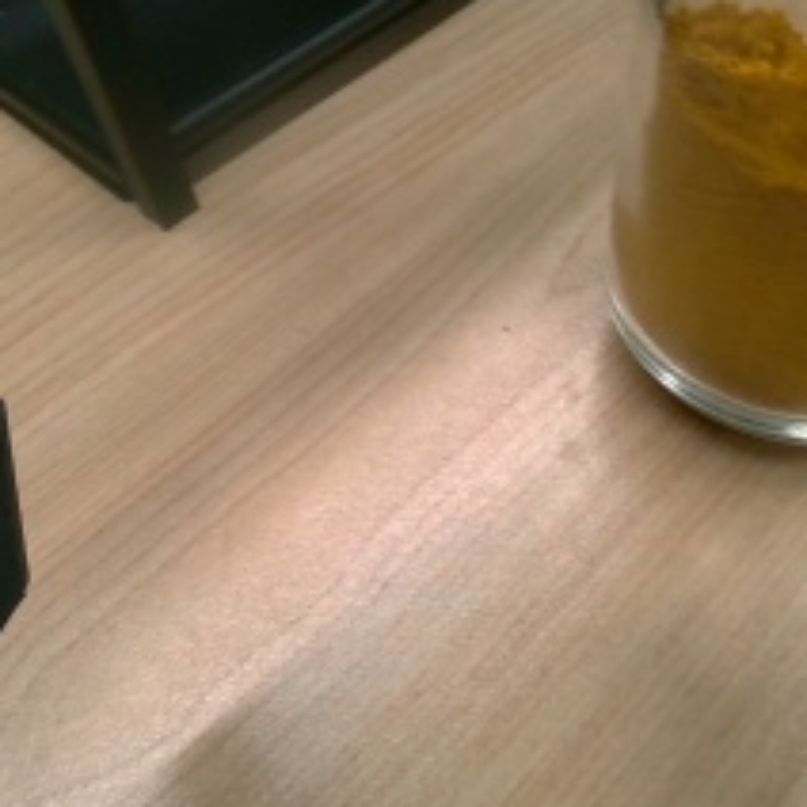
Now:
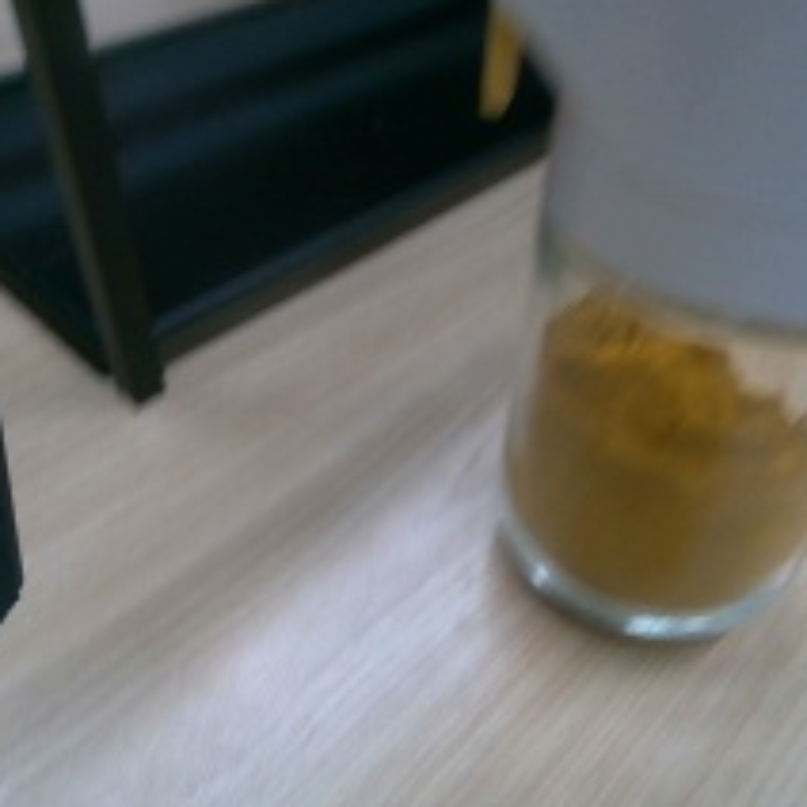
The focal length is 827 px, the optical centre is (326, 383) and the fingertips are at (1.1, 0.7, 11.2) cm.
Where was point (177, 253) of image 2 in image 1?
[197, 53]
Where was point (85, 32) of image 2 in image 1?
out of view
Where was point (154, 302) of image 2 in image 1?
[171, 110]
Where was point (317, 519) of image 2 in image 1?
[378, 340]
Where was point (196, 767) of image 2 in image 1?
[248, 629]
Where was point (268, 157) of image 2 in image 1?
out of view
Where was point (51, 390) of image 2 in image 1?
[70, 220]
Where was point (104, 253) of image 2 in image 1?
[96, 69]
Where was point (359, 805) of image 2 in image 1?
[449, 667]
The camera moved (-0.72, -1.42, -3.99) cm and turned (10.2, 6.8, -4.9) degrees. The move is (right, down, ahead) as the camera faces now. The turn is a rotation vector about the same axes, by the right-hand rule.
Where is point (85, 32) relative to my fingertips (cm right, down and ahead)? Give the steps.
Same point in image 1: out of view, so can't triangulate
Depth by eye ≈ 21.3 cm
Right of the camera = (x − centre x) × depth / focal length = (85 − 326) × 21.3 / 827 = -6.2 cm
Down from the camera = (y − centre y) × depth / focal length = (32 − 383) × 21.3 / 827 = -9.0 cm
Offset = (right, down, depth) − fingertips = (-6.2, -9.0, 21.3) − (1.1, 0.7, 11.2) = (-7.3, -9.7, 10.1) cm
Would closing now pinch that exact spot? no
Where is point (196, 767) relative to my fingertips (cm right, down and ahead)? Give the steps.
Same point in image 1: (248, 629)
Lens distortion: small
Corrected for the turn = (248, 629) rotated by (-10.2, -6.8, 4.9) degrees = (108, 794)
Parallax in x = 108 − 196 = -88 px
Pixels from centre = 108 − 326 = -218 px
Depth = (focal length × move right − pixels from centre × move ahead) / parallax = (827 × (-0.72) − (-218) × (-3.99)) / (-88) = (-595.44 − 869.82) / (-88) = -1465.26 / (-88) = 16.7 cm
Right of the camera = (x − centre x) × depth / focal length = (196 − 326) × 16.7 / 827 = -2.6 cm
Down from the camera = (y − centre y) × depth / focal length = (767 − 383) × 16.7 / 827 = 7.8 cm
Offset = (right, down, depth) − fingertips = (-2.6, 7.8, 16.7) − (1.1, 0.7, 11.2) = (-3.7, 7.1, 5.5) cm
Would closing now pinch that exact spot? no
